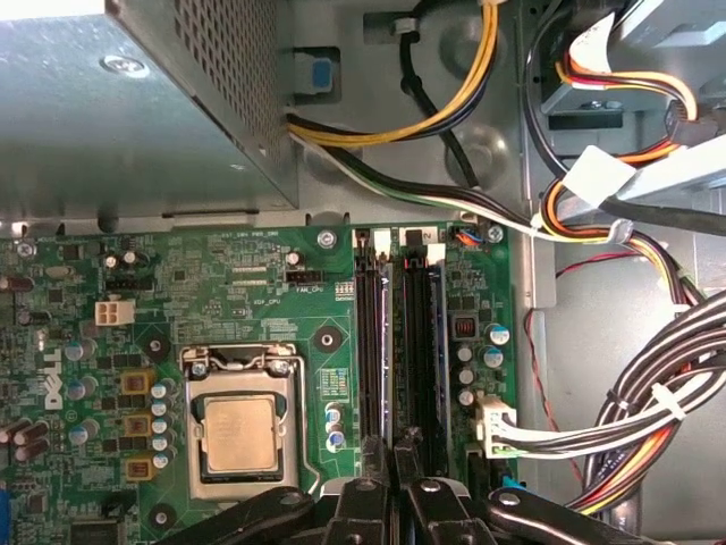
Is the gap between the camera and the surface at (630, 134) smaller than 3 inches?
no
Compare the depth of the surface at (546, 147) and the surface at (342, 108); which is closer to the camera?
the surface at (546, 147)
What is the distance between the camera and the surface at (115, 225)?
8.1 inches
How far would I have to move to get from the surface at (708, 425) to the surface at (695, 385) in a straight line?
4.2 inches
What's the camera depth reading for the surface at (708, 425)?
8.5 inches
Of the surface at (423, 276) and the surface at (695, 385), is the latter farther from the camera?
no
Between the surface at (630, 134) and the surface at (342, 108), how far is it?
5.2 inches
